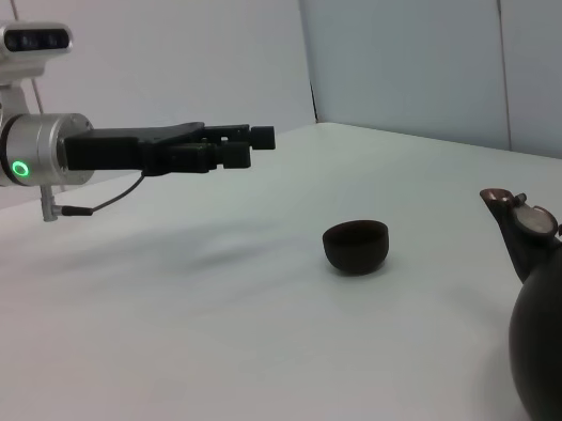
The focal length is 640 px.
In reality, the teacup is 49 mm wide.
